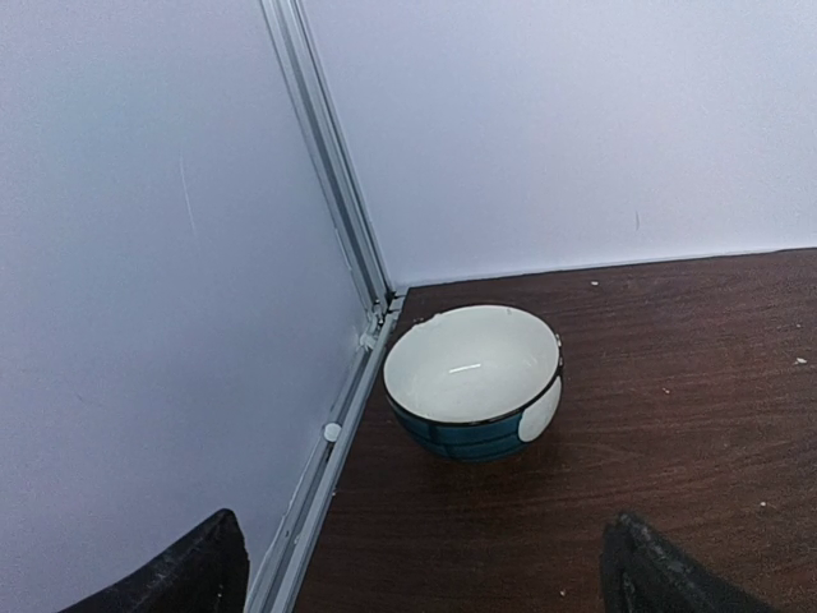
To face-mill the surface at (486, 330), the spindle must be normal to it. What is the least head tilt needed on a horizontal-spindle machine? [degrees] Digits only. 31
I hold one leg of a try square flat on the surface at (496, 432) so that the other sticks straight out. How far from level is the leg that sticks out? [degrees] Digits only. 1
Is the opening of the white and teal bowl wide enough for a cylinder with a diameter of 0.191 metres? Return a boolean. false
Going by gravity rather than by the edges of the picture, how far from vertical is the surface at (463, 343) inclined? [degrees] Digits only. 29
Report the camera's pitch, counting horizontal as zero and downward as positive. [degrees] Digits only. 30
